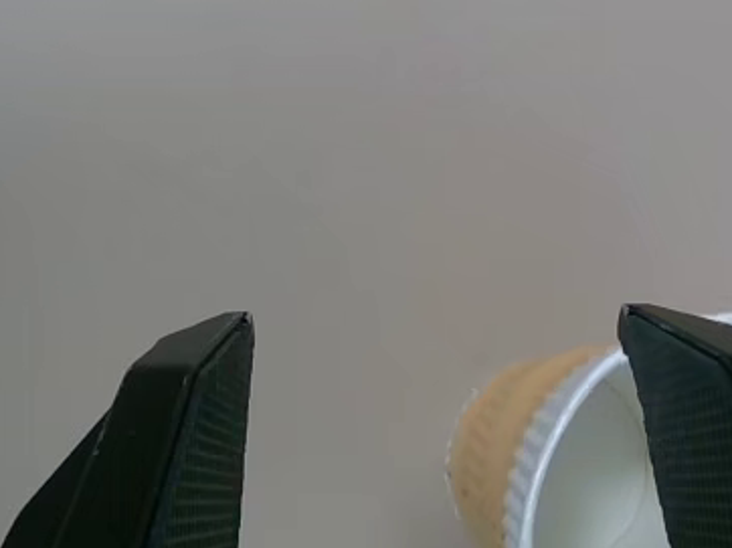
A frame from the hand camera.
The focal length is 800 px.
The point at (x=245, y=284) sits 20.0cm from the camera.
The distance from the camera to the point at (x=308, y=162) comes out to 20.6cm.
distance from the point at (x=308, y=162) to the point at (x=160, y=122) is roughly 3.9cm
